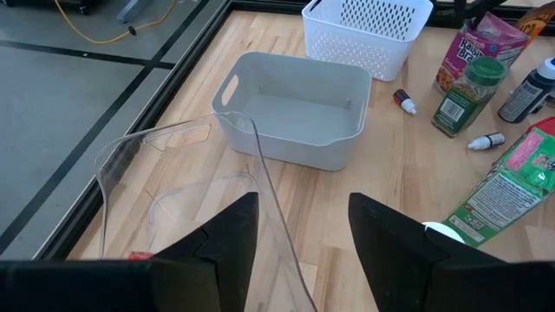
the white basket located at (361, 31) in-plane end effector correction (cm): 11.6 to the right / 9.3 up
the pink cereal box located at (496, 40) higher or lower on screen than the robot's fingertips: higher
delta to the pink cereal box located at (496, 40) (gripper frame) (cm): 26.5 to the right / 7.6 up / 28.9 forward
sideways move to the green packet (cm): 19.0 to the right
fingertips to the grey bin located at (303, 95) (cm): 37.0
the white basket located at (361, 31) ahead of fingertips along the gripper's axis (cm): 38.3
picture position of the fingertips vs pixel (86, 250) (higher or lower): higher
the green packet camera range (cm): 23.5
